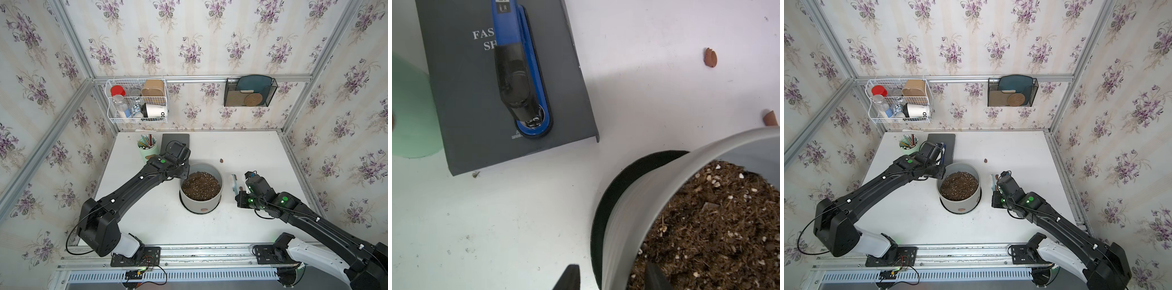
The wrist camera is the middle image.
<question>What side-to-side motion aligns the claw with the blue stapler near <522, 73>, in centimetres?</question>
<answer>8.3 cm left</answer>
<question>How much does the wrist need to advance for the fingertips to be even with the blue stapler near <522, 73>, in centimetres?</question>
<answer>approximately 12.6 cm</answer>
